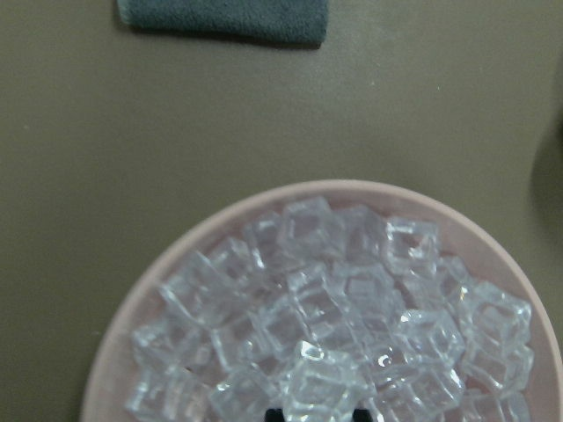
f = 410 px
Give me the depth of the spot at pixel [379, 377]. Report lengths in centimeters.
The spot at pixel [379, 377] sits about 20.8 cm away.
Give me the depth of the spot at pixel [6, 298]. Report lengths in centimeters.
The spot at pixel [6, 298] sits about 23.0 cm away.
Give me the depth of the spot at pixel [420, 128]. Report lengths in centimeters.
The spot at pixel [420, 128] sits about 27.2 cm away.
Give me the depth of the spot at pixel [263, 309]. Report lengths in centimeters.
The spot at pixel [263, 309] sits about 20.3 cm away.
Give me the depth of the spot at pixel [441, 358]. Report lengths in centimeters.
The spot at pixel [441, 358] sits about 19.5 cm away.
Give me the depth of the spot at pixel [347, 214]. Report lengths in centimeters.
The spot at pixel [347, 214] sits about 18.2 cm away.
